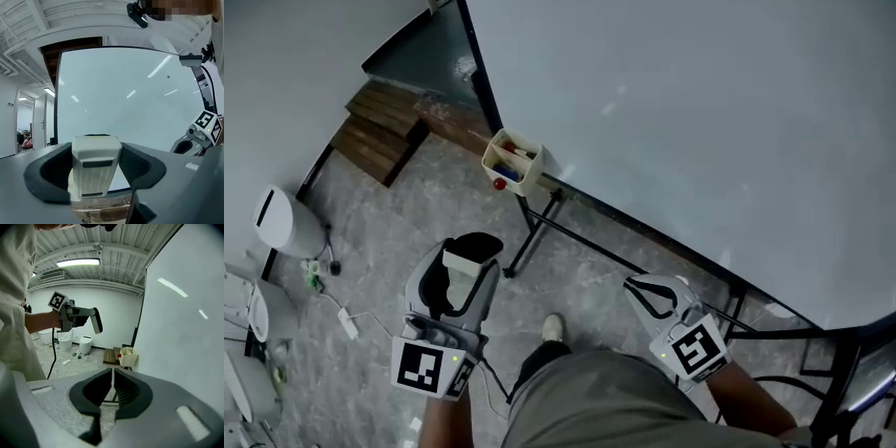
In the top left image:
The distance from the camera to the eraser @ (95, 157) is 9.6 cm.
The distance from the camera to the point at (50, 98) is 273.7 cm.
The extra depth of the point at (61, 44) over the point at (102, 116) is 74.0 cm.
The real-world distance between the eraser @ (95, 157) and the point at (47, 64) is approximately 208.1 cm.
The straight-line distance between the point at (102, 116) and the point at (24, 121) is 452.6 cm.
Between the point at (24, 121) and the point at (65, 75), the nearer to the camera turns out to be the point at (65, 75).
